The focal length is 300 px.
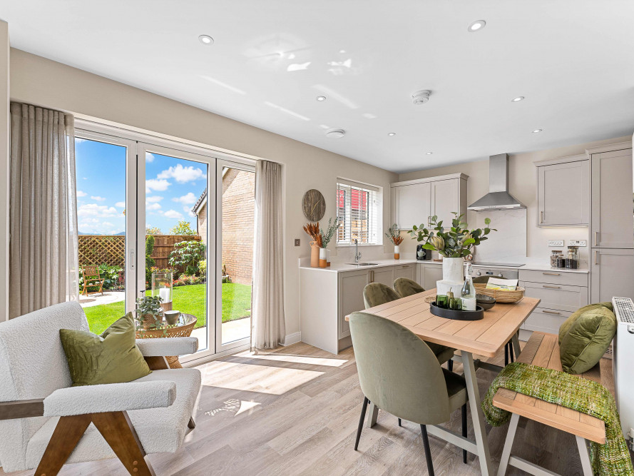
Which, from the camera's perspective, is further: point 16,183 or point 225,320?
point 225,320

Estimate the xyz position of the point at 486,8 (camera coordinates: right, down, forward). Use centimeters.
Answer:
(89, -122, 164)

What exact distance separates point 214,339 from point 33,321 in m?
1.97

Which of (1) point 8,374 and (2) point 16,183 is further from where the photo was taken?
(2) point 16,183

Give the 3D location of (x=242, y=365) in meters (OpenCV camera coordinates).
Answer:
(-0.78, 1.31, 3.07)

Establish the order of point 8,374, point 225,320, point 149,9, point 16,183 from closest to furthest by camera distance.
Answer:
point 8,374 → point 149,9 → point 16,183 → point 225,320

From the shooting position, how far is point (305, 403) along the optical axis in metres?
2.38

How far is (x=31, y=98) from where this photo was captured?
6.35 feet

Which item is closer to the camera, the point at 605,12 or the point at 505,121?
the point at 605,12

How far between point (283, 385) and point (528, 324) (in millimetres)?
3247

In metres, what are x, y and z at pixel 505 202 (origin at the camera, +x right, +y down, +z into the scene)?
(2.64, -0.50, 4.37)

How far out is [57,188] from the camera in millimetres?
2040

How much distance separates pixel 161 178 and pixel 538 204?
4632 millimetres

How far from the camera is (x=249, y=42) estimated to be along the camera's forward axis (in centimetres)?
187

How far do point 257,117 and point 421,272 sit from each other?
11.5 feet

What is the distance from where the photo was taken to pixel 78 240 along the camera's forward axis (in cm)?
229

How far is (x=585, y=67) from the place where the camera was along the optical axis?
7.29ft

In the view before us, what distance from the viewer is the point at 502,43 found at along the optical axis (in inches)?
76.0

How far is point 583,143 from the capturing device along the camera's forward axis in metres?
3.99

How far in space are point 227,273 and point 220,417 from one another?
60.2 inches

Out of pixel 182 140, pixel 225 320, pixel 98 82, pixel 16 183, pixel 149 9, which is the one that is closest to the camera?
pixel 149 9

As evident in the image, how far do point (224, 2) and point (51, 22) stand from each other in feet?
3.48

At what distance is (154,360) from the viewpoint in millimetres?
1833
